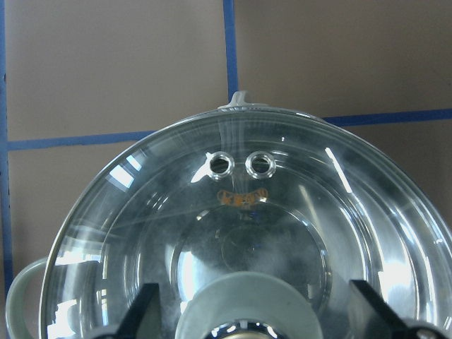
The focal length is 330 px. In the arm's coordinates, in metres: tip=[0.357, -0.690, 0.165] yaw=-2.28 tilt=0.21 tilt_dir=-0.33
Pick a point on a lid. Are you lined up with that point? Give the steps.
Lid: pixel (261, 155)
Spot straight below the gripper: (252, 290)
Offset right in the picture ≈ 0.007 m
Offset up in the picture ≈ 0.070 m
Picture right, in the arm's axes = (cos(yaw), sin(yaw)) = (cos(-2.28), sin(-2.28)) = (-0.651, -0.759)
Picture up, in the arm's axes = (-sin(yaw), cos(yaw)) = (0.759, -0.651)
Move = offset right × picture right + offset up × picture up = 0.007 × (-0.651, -0.759) + 0.070 × (0.759, -0.651) = (0.049, -0.051) m
Goal = tip + move = (0.357, -0.690) + (0.049, -0.051) = (0.406, -0.741) m
Distance to move = √(0.049² + (-0.051)²) = 0.071 m
Lined up (within 0.02 m)? 0.071 ≥ 0.02, so no
